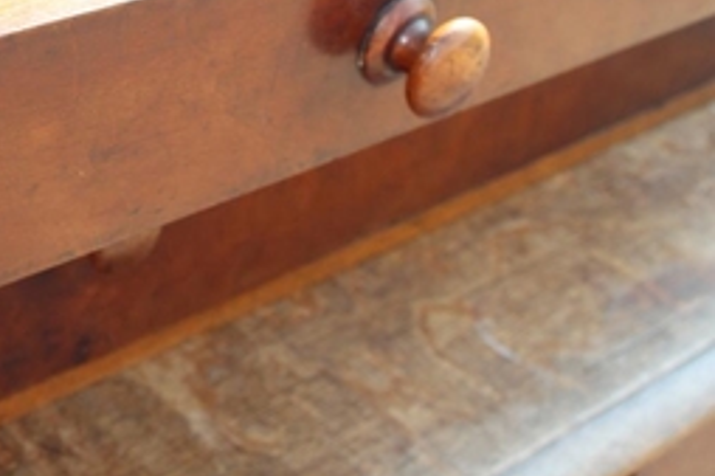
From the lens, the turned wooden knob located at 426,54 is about 1.003 metres away.
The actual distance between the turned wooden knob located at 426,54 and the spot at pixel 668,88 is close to 0.543 metres.
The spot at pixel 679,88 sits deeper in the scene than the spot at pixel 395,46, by 0.508 metres.
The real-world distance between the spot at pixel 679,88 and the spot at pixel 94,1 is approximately 0.687 metres.
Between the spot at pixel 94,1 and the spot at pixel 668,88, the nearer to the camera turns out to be the spot at pixel 94,1.
